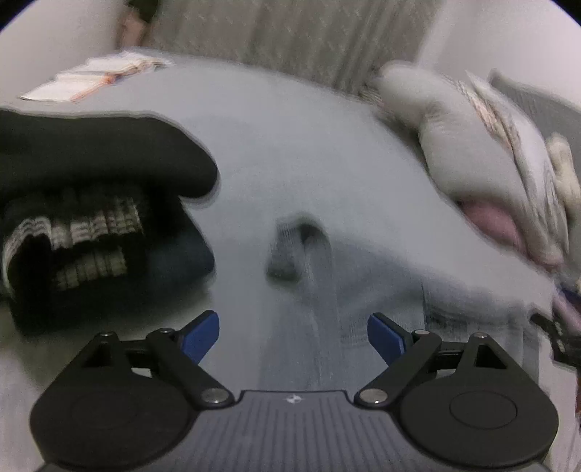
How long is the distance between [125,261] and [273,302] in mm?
132

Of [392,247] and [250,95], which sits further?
[250,95]

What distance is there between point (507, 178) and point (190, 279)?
0.726 meters

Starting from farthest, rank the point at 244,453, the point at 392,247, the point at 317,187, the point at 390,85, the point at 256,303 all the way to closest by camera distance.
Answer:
the point at 390,85 → the point at 317,187 → the point at 392,247 → the point at 256,303 → the point at 244,453

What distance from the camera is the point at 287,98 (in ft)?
2.637

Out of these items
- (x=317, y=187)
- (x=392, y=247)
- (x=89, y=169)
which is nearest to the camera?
(x=89, y=169)

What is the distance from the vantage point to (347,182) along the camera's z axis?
18.32 inches

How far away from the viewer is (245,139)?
0.475m

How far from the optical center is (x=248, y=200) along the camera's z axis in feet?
1.118

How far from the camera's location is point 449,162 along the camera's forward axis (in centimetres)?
61.2

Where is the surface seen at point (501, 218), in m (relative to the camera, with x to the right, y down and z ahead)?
(0.529, -0.085, 0.533)

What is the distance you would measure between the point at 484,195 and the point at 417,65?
6.925ft

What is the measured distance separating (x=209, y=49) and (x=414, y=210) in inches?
87.84

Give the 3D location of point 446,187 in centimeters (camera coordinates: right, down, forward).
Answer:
(41.2, -17.2, 62.8)

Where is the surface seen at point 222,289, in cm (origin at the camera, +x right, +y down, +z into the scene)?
(-6.5, 3.5, 23.9)

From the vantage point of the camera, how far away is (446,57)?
1.628m

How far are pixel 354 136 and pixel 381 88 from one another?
513 mm

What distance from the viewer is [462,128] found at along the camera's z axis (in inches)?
23.35

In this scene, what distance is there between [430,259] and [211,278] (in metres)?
0.320

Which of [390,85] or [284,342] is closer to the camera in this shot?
[284,342]

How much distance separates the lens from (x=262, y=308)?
236mm

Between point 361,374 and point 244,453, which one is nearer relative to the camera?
point 244,453

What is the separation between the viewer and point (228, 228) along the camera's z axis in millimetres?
295
